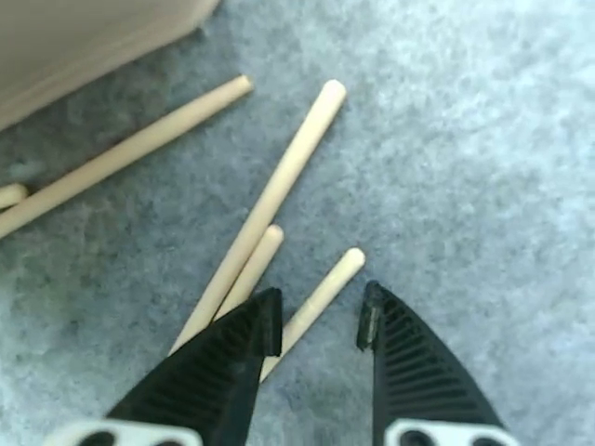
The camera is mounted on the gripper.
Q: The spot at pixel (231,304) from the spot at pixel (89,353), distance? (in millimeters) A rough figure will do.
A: 50 millimetres.
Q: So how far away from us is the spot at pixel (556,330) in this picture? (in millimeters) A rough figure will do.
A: 113 millimetres.
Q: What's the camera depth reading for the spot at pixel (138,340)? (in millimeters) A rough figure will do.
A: 124 millimetres.
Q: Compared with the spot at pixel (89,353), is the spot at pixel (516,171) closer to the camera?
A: Yes.
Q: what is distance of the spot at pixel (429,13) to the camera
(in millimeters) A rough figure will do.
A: 89 millimetres.
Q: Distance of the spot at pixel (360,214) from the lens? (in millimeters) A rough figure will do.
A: 105 millimetres.
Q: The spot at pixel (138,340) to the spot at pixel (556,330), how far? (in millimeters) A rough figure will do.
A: 117 millimetres.
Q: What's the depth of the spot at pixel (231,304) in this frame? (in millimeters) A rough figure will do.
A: 114 millimetres.
